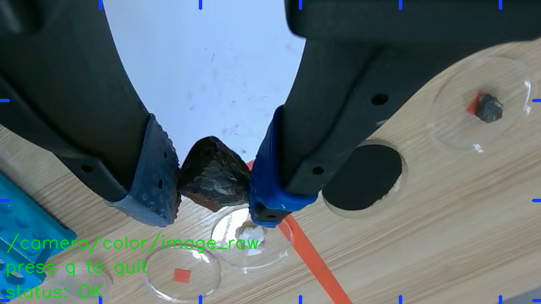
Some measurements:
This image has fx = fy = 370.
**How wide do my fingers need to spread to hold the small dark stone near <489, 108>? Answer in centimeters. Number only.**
2.3

